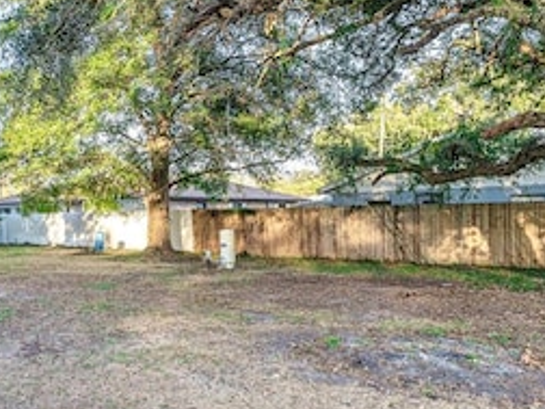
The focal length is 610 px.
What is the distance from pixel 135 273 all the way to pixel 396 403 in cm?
961

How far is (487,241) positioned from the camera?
1592 cm

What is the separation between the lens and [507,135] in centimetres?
1131

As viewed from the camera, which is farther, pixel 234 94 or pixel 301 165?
pixel 301 165

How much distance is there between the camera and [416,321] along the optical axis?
24.9 ft

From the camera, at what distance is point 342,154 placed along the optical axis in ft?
43.5

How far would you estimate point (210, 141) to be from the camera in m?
15.8

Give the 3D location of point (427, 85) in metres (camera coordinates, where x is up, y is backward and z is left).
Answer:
(2.25, -12.40, -2.75)

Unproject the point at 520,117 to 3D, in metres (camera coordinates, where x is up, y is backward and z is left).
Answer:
(1.37, -10.71, -3.73)

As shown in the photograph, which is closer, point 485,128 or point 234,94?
point 485,128

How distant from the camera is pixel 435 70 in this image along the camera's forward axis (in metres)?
12.0

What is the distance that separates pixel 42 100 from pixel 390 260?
988 cm

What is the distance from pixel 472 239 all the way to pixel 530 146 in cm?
500

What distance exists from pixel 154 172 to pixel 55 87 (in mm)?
6495

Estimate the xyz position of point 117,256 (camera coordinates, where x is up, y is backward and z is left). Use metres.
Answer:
(-1.67, -19.22, 5.04)

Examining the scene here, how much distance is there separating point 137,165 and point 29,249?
9737mm

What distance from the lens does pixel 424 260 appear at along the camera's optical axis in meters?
16.6

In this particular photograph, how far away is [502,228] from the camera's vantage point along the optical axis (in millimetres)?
15718

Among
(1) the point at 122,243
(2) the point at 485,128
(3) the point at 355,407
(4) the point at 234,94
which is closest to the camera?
(3) the point at 355,407

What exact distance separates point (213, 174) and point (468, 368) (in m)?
12.0

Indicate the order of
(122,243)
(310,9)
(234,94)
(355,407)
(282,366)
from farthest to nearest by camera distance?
1. (122,243)
2. (234,94)
3. (310,9)
4. (282,366)
5. (355,407)

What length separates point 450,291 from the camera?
1073 cm

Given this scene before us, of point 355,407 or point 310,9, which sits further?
point 310,9
